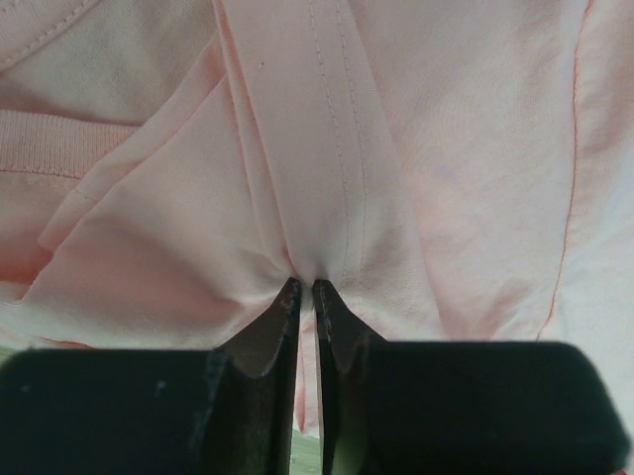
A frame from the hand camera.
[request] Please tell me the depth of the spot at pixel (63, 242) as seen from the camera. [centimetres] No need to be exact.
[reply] Maybe 12 centimetres.
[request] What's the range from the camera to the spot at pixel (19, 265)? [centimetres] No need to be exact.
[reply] I'd say 13 centimetres.
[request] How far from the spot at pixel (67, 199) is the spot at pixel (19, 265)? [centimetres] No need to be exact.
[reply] Approximately 3 centimetres.
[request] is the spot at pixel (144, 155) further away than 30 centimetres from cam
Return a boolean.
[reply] False
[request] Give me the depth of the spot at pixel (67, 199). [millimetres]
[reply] It's about 117 millimetres away.
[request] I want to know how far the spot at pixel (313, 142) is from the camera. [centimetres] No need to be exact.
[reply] About 12 centimetres.
